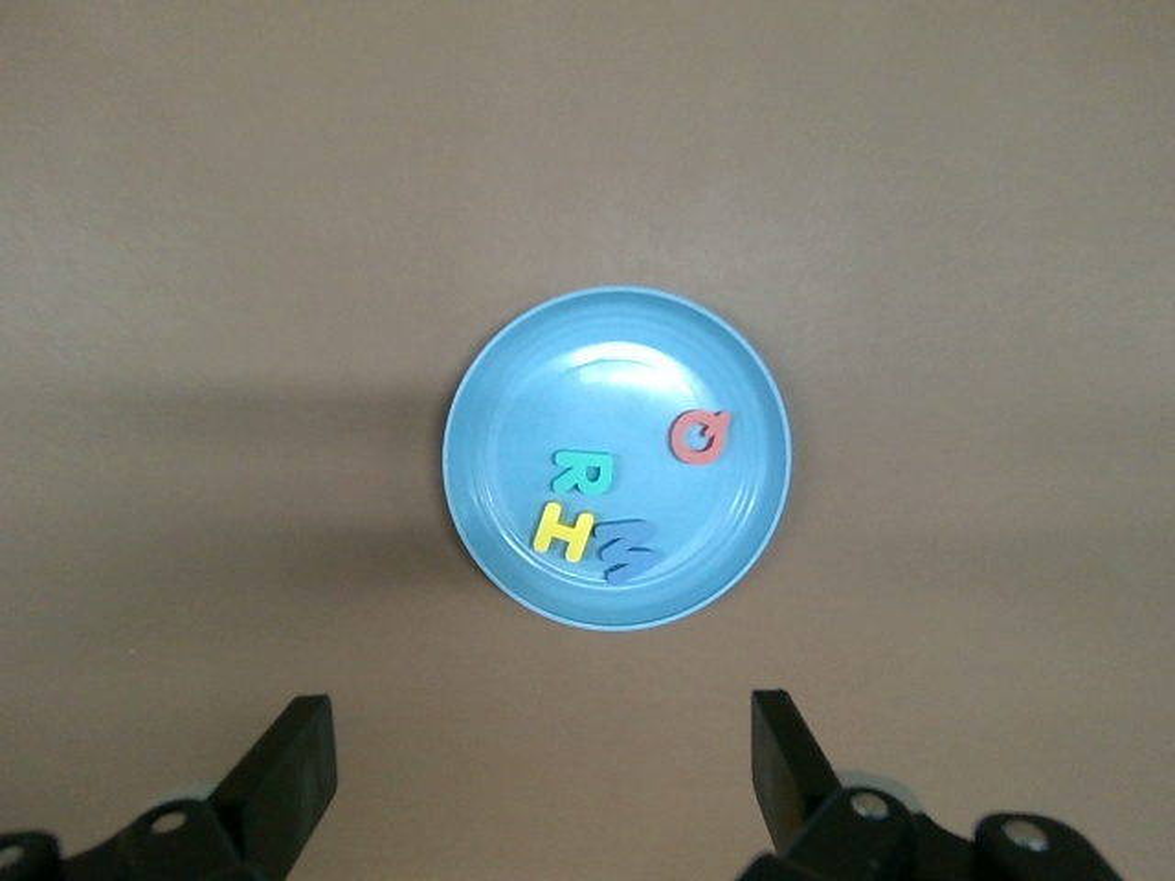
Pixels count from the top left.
the blue plate distance from lens:
419 millimetres
object width the blue plate:
198 millimetres
